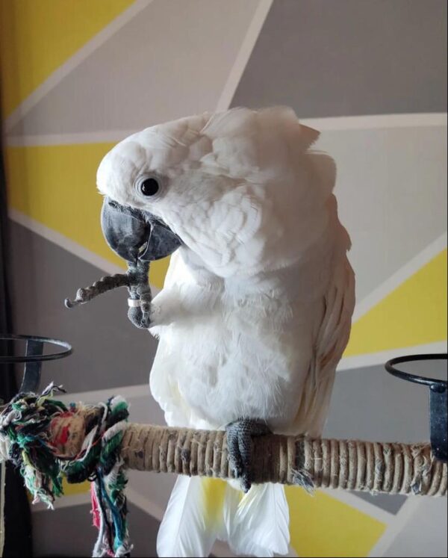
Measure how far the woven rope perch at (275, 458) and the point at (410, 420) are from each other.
around 0.322 meters
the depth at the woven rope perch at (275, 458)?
around 0.583 meters
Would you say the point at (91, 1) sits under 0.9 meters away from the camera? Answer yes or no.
yes
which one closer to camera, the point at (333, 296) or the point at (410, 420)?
the point at (333, 296)
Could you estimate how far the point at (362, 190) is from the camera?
around 0.808 meters
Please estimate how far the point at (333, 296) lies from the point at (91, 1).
around 0.320 meters
